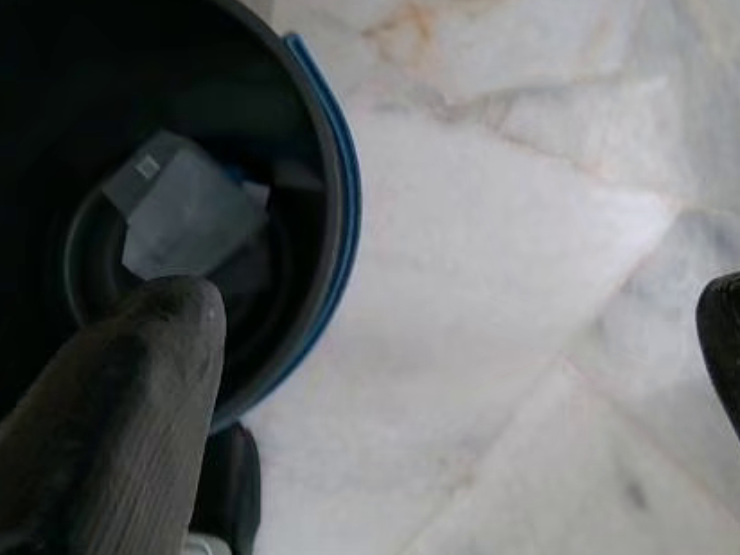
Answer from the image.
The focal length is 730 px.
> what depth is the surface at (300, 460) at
63.6 centimeters
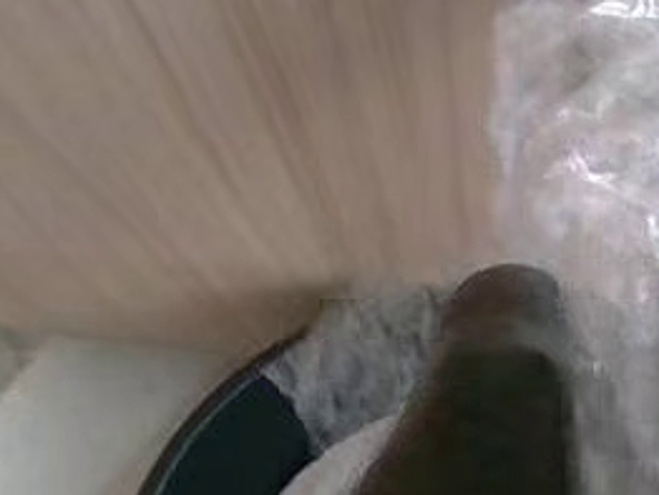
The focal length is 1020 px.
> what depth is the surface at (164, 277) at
52.9 centimeters
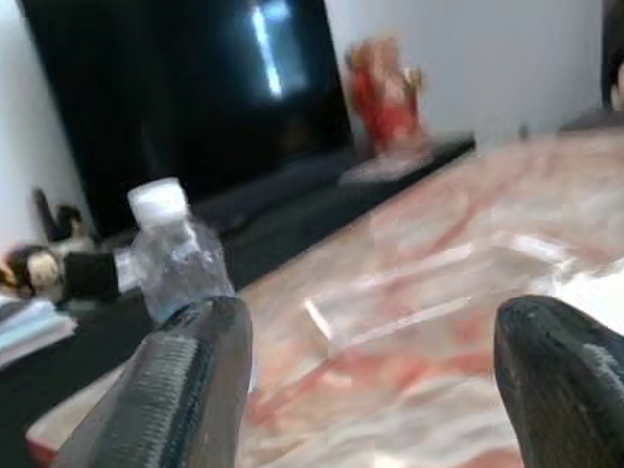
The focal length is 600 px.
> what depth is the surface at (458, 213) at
64.4 centimeters
